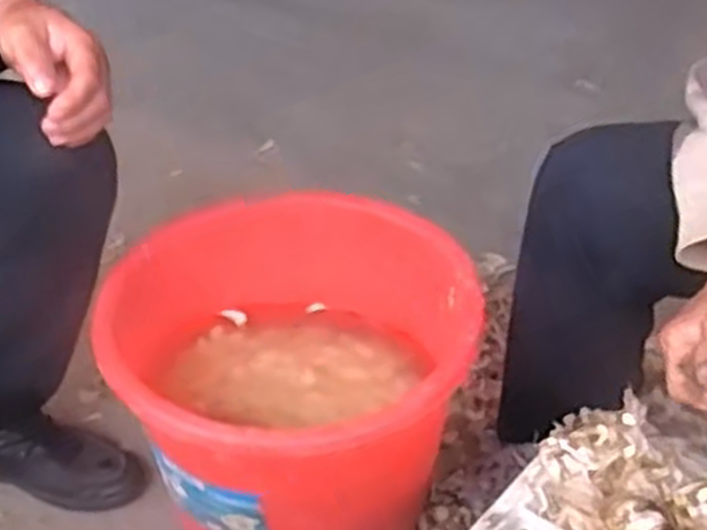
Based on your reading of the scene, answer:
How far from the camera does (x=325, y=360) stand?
99.0 cm

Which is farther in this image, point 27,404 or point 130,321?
point 27,404

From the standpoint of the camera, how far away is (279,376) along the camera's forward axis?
97.9 centimetres

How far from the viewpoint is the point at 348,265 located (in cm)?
102.9

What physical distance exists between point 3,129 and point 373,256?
0.391 metres

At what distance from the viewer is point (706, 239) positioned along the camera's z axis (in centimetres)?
75.0

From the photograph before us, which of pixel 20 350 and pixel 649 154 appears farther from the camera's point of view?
pixel 20 350

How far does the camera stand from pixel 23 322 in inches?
37.03

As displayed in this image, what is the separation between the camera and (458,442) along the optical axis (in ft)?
3.570

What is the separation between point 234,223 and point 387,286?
0.573ft

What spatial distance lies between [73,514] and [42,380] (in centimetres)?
16.1

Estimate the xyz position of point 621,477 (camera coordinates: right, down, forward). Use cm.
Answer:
(19.3, 15.3, 69.1)

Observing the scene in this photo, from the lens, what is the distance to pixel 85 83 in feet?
2.536

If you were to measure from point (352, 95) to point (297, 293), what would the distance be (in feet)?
2.920

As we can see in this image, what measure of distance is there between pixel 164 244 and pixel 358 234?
20.5 centimetres

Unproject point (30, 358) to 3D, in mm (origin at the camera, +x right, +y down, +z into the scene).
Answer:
(-335, 97, 974)

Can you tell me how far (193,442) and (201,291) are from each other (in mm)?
288

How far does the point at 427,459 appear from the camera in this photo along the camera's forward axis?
2.948 ft

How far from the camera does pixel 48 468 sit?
1029mm

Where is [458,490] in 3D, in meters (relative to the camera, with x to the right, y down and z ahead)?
(0.113, 0.245, 1.032)
